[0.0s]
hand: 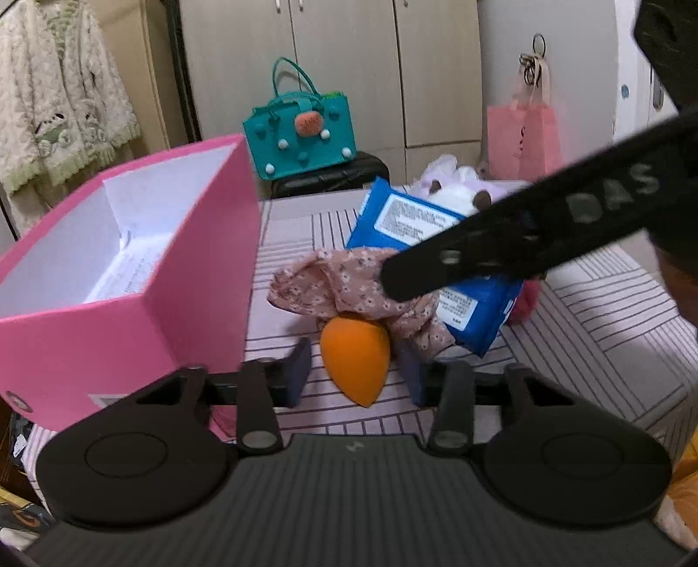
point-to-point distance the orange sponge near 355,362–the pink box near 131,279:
0.279 meters.
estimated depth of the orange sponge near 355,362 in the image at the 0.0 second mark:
0.167 meters.
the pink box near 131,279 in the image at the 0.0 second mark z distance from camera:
0.297 meters.
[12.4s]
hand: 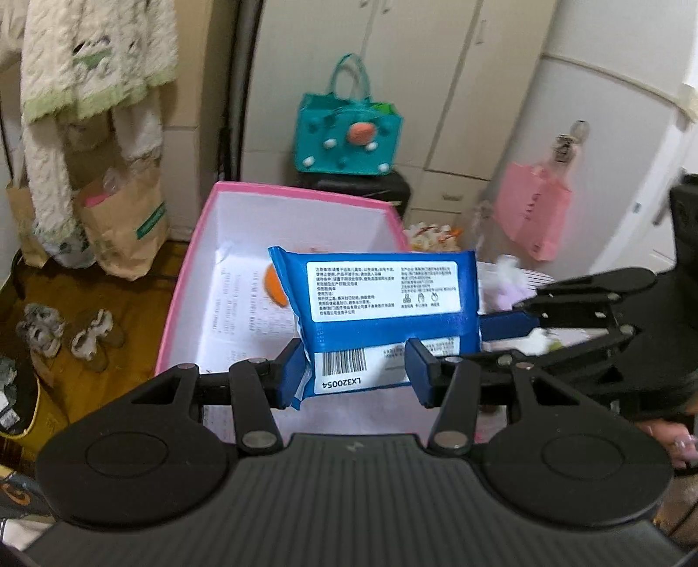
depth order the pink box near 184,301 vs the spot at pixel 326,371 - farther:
The pink box near 184,301.
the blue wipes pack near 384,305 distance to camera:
0.169 meters.
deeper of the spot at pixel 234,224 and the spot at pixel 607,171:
The spot at pixel 607,171.
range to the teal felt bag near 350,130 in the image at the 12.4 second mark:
0.826 meters.
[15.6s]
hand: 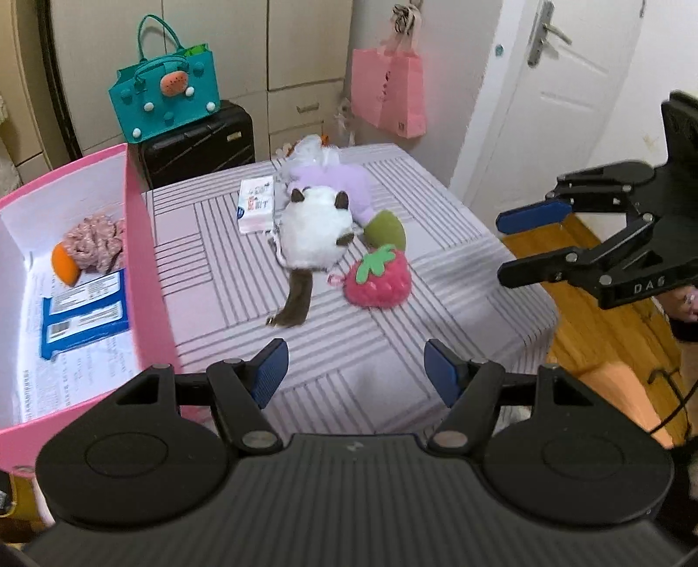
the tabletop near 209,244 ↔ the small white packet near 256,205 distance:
0.069 meters.
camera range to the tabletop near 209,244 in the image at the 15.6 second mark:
0.338 meters.
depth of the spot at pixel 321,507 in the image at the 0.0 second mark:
0.041 meters.
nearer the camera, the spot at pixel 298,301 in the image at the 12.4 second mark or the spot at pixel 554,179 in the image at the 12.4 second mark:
The spot at pixel 298,301 in the image at the 12.4 second mark.
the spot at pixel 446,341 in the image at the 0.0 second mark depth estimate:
0.196 meters.
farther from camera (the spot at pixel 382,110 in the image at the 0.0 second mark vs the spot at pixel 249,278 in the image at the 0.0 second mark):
The spot at pixel 382,110 in the image at the 0.0 second mark.
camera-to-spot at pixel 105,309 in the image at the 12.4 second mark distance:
0.961 meters.
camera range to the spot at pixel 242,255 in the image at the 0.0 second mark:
0.256 meters.
